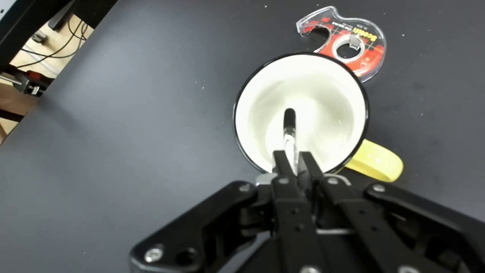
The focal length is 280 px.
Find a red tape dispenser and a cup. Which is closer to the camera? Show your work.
Red tape dispenser: at (363, 49), depth ≈ 26.3 cm
Cup: at (261, 102), depth ≈ 21.2 cm
Depths: 21.2 < 26.3
Closer: cup
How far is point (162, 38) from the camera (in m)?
0.365
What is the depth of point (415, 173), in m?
0.243
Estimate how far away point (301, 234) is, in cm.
8.5
